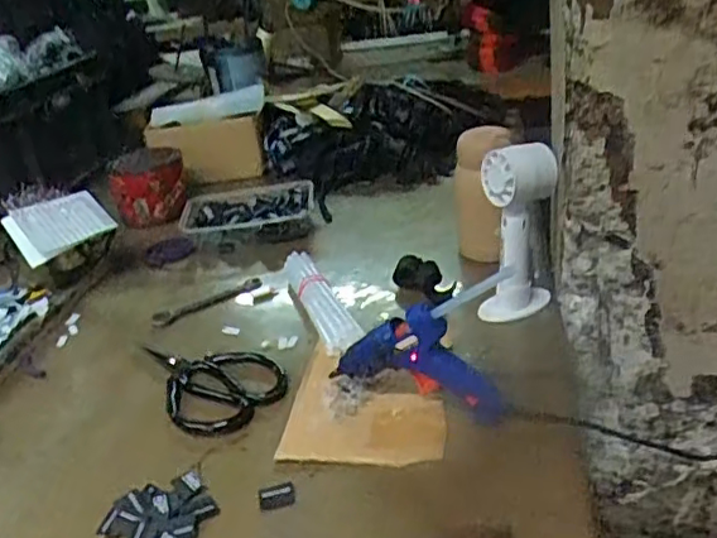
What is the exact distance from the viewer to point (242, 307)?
0.761 m

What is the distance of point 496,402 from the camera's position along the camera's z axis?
54.0 cm

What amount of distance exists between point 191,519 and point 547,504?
0.802 ft

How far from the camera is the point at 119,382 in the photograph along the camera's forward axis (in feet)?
2.166

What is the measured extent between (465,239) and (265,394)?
301 mm

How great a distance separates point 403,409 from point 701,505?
1.043ft

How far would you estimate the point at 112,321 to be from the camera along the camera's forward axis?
2.527 feet

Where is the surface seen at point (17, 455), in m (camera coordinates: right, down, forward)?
(-0.289, 0.158, 0.595)

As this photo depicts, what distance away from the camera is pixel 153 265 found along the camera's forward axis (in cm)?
88.2

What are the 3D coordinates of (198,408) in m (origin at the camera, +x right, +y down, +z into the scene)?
(-0.139, 0.121, 0.612)

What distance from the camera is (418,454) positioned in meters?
0.533

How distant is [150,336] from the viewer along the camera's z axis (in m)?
0.726

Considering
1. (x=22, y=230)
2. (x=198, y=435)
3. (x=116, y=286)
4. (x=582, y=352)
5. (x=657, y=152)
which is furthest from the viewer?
(x=116, y=286)

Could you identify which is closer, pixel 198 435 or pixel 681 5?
pixel 681 5

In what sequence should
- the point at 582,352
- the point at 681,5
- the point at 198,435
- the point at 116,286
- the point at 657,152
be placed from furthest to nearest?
the point at 116,286
the point at 582,352
the point at 198,435
the point at 657,152
the point at 681,5

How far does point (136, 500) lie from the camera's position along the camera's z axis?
51.7 cm

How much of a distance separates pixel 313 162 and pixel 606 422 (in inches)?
23.53

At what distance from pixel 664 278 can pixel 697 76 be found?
0.159 m

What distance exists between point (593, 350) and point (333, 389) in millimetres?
259

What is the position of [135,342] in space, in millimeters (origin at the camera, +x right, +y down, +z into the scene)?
(-229, 76, 723)

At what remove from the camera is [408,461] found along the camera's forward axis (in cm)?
52.7

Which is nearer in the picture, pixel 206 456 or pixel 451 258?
pixel 206 456
